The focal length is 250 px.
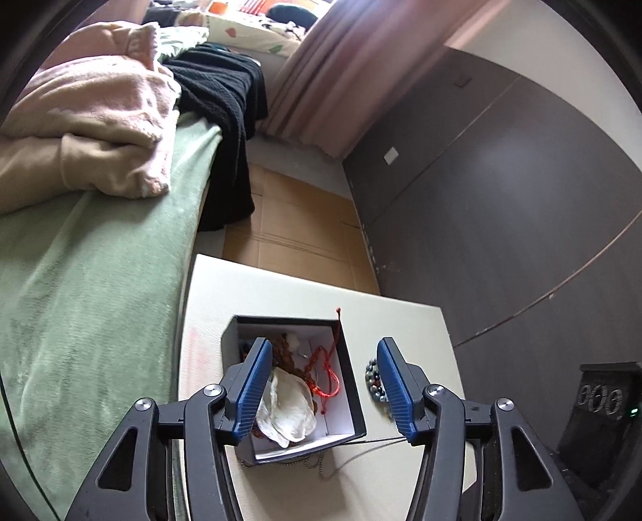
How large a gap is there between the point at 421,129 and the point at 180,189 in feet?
3.852

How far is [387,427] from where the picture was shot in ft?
0.845

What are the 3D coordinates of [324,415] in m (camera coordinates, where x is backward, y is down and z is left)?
(-0.224, 0.140, -0.002)

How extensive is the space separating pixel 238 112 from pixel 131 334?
52.5cm

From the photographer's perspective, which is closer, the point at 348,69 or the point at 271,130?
the point at 348,69

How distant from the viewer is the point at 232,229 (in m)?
0.846

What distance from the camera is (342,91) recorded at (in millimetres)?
1103

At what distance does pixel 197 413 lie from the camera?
65mm

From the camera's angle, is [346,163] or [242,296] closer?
[242,296]

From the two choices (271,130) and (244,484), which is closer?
(244,484)

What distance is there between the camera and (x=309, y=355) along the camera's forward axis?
0.246 m

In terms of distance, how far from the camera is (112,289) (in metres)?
0.172

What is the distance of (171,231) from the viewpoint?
9.76 inches

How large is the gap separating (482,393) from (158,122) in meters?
0.995

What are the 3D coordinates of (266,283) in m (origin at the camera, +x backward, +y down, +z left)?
(-0.277, 0.006, 0.064)

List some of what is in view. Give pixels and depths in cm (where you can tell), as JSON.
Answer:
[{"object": "black box", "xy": [349, 385], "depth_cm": 20.5}, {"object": "pale table", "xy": [405, 321], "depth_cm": 37.5}, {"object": "red cord bracelet", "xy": [324, 373]}, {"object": "crumpled translucent pouch", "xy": [287, 409], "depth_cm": 18.7}, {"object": "green blanket", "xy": [92, 289]}]

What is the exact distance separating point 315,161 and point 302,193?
415mm

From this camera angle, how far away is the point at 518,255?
580 millimetres
